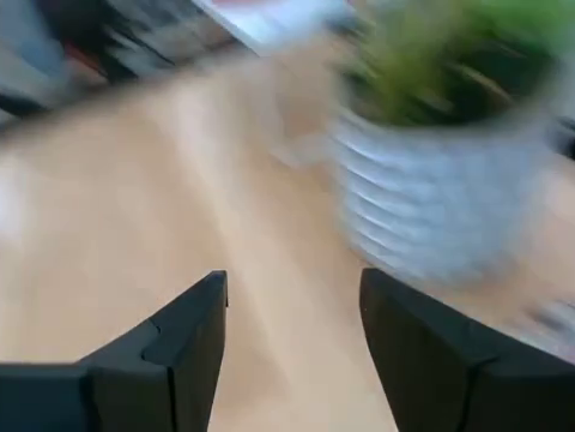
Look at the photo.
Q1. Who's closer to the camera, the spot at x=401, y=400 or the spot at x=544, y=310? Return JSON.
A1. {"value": "spot at x=401, y=400"}

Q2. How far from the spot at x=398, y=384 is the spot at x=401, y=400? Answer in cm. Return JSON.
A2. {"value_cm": 0.3}

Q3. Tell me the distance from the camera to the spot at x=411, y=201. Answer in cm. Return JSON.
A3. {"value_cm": 22.9}

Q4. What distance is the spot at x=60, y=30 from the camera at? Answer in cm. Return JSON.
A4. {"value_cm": 55.0}

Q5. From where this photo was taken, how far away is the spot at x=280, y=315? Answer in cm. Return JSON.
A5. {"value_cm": 28.0}

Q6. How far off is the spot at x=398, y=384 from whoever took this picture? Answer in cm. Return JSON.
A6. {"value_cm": 8.5}

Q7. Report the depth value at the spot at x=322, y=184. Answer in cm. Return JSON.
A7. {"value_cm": 37.3}

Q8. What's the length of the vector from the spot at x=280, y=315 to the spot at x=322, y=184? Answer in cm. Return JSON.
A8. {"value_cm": 14.2}

